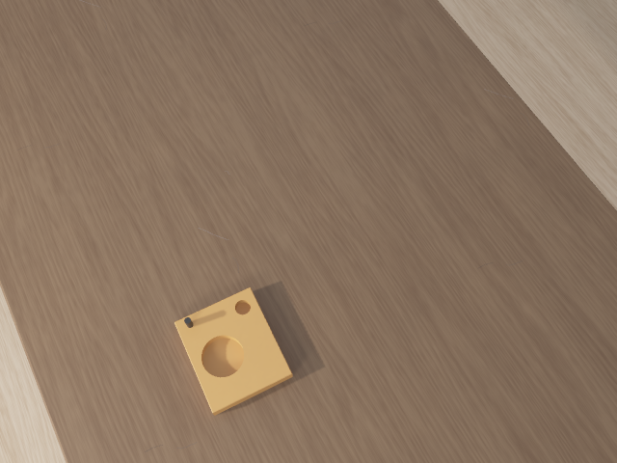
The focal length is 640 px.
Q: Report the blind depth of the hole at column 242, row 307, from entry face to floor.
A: Approx. 0.7 centimeters
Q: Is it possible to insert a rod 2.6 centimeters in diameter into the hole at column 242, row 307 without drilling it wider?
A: No
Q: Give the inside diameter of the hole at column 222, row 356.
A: Approx. 3.4 centimeters
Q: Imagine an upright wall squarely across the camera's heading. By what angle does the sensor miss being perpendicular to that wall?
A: Approx. 25°
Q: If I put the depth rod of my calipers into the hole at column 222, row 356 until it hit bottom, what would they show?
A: Approx. 0.8 centimeters
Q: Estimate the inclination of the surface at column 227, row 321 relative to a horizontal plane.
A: Approx. 0°
